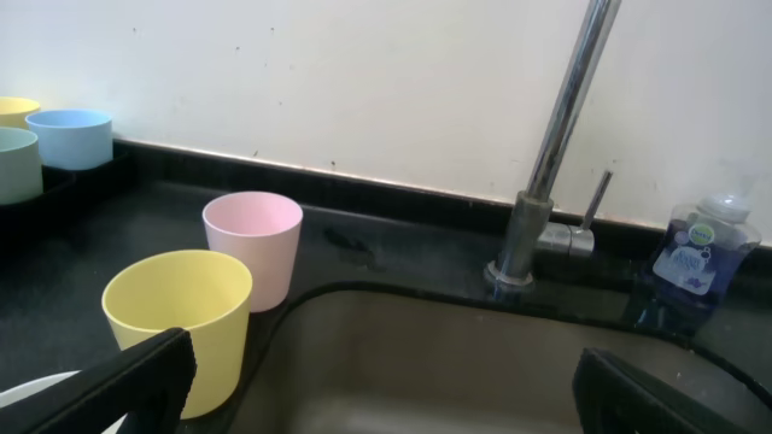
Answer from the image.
1. How far in front of the tool tip does the slightly white cup at <19, 157> sit along the gripper's axis, ignoring sideways offset?
1: 383 mm
2: 264 mm
2: 264 mm
2. Tell me which way, left or right, the TCP should go for the yellow cup at <183, 289>.
1: right
2: left
2: left
3. Need to know: does aligning with the slightly white cup at <19, 157> require a leftward move of the jaws?
1: No
2: Yes
2: Yes
4. Is 600 mm more than the distance from the fingertips to the pink cup at <253, 218>?
1: Yes
2: No
1: Yes
